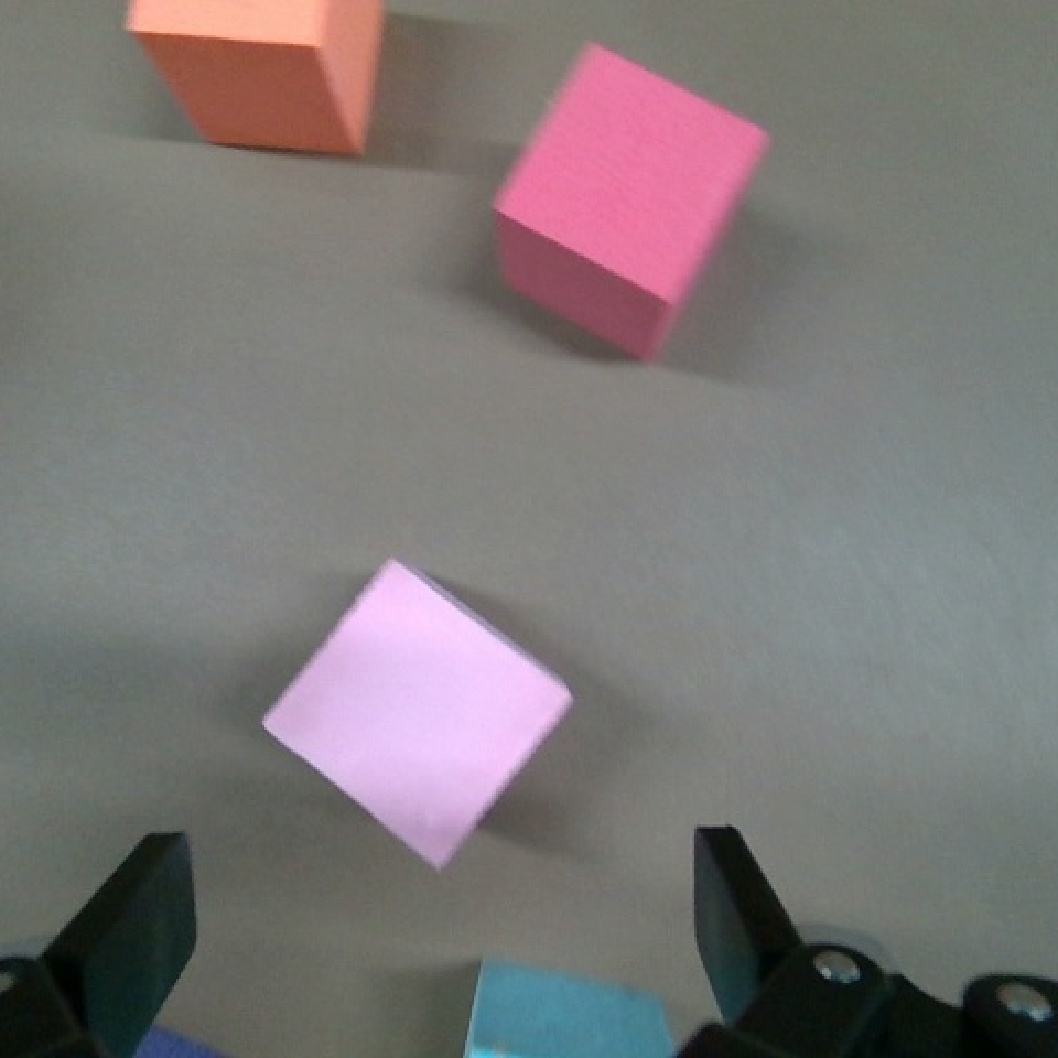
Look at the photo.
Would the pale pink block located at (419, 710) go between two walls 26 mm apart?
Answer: No
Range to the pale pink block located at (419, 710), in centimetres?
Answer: 23.3 cm or so.
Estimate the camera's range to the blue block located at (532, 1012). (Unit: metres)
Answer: It's 0.249 m away.
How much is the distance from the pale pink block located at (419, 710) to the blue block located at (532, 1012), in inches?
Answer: Around 3.9 in.
